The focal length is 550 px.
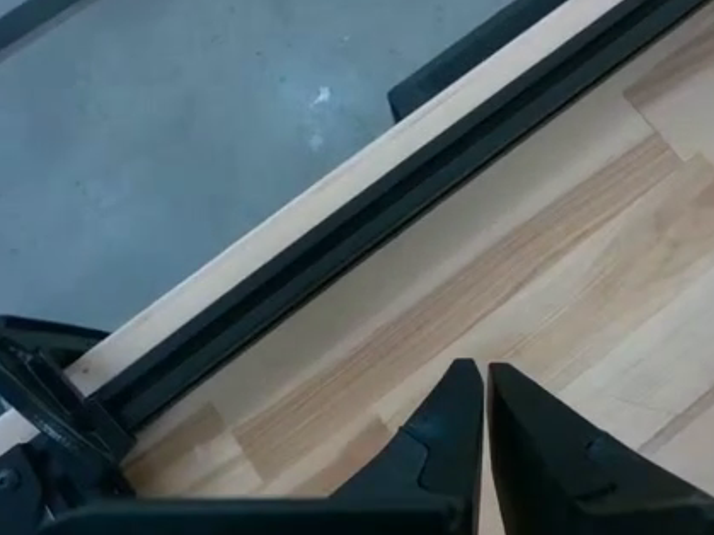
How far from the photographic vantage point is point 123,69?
4.135 feet

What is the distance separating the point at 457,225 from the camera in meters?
0.25

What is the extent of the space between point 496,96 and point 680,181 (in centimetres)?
9.2

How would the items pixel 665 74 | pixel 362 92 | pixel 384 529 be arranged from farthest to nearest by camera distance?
pixel 362 92 > pixel 665 74 > pixel 384 529

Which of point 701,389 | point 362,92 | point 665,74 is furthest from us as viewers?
point 362,92

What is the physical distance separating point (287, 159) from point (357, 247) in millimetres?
954

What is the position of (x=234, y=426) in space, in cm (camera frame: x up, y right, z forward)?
(-7.0, -5.3, 24.8)

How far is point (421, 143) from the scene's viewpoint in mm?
242

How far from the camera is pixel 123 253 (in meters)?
1.19

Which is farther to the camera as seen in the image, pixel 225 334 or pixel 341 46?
pixel 341 46

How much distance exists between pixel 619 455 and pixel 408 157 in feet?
0.63

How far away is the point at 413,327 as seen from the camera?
241 millimetres

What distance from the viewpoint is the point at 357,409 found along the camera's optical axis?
0.24m

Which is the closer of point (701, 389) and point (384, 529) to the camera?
point (384, 529)

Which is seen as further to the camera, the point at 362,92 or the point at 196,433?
the point at 362,92

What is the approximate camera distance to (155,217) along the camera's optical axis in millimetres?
1191

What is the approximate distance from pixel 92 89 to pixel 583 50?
4.088 feet

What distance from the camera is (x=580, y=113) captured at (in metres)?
0.25

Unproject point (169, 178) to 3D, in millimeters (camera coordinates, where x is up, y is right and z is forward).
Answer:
(182, -378, 1200)

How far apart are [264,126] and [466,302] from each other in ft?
3.35

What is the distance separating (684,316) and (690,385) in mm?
30

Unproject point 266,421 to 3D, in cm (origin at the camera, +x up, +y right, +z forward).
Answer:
(-6.7, -3.8, 24.6)

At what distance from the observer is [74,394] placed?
0.23 metres
